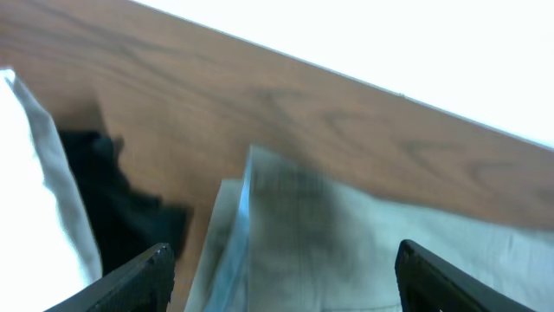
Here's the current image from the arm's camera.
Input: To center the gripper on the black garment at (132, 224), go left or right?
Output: Left
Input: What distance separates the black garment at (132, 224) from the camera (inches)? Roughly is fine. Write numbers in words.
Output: Eight inches
